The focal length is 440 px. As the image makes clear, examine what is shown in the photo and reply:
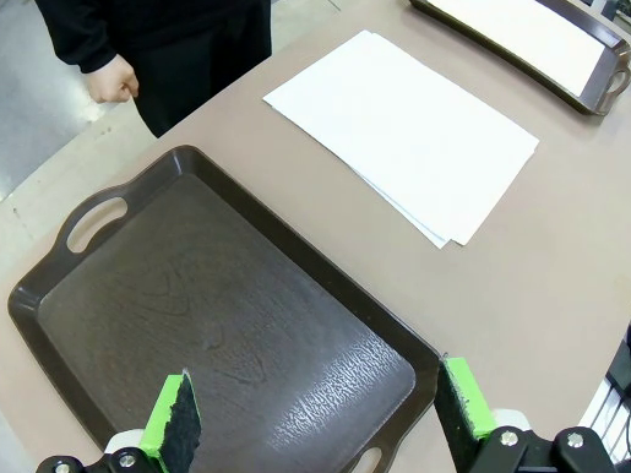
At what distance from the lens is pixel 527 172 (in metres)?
0.52

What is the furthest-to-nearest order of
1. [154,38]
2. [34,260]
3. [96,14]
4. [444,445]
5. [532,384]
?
[154,38]
[96,14]
[34,260]
[532,384]
[444,445]

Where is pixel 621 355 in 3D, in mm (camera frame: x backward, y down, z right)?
(-549, 182, 476)

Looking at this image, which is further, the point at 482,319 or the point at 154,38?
the point at 154,38

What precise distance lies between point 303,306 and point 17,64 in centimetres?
243.8

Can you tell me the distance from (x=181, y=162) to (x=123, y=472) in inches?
17.65

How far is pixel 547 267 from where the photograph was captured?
46.7 cm

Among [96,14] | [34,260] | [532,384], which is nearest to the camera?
[532,384]

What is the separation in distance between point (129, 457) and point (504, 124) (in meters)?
0.59

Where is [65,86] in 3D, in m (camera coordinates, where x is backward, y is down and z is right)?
(-1.818, -0.735, -1.205)

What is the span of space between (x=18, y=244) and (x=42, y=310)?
1323 mm

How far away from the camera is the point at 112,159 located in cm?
160.8

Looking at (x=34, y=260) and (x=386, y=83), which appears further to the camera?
(x=386, y=83)

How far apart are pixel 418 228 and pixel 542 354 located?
0.650 ft

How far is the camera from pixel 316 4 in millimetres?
2063

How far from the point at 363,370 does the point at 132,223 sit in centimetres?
29.9

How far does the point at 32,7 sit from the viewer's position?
7.160 feet

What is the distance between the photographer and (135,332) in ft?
1.38

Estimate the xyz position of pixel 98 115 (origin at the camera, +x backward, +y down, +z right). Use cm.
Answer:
(-171.7, -53.1, -94.1)

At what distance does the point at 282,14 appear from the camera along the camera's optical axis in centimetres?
201.6

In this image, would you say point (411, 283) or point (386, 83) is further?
point (386, 83)

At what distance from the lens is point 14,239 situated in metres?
1.45

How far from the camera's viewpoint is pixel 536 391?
0.41 m
